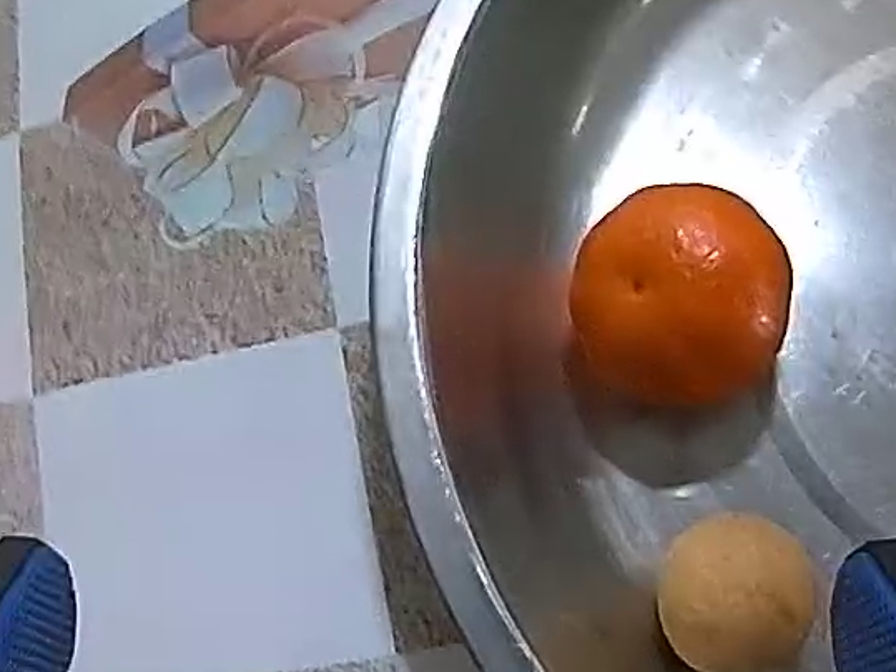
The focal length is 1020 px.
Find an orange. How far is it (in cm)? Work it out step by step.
Position in the image: (677, 278)
Endpoints: (569, 295), (790, 295)
Span in pixels = 790 − 569 = 221 px
Physical span ≈ 3.5 cm
Distance from the camera = focal length × physical span / span in pixels = 1020 × 3.5 / 221 = 16.2 cm
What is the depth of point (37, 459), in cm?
19.2
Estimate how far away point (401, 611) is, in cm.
17.2
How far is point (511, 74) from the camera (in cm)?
17.7
